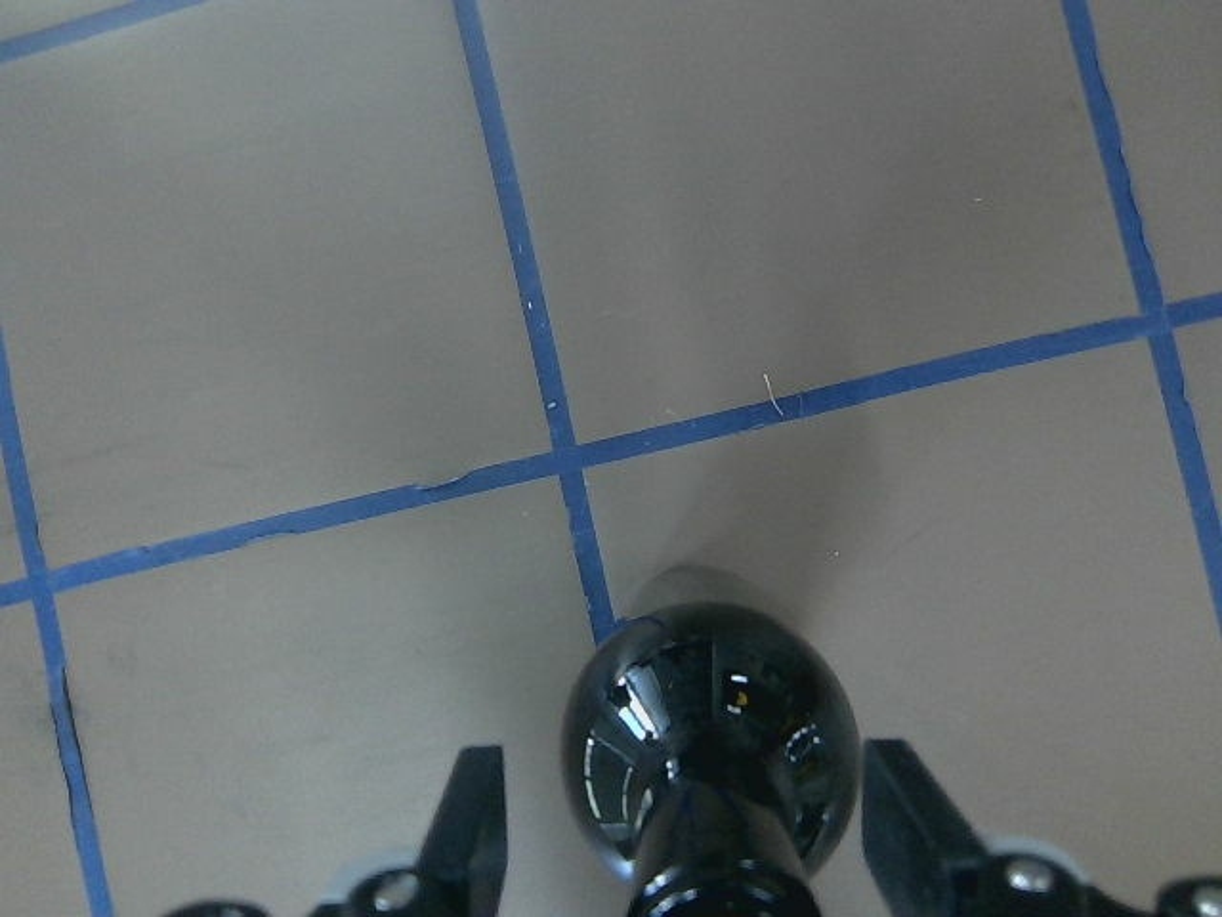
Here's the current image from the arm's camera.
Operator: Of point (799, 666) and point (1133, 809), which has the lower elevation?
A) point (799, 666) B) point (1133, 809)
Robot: B
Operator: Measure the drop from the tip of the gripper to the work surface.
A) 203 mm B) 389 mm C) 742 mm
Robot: A
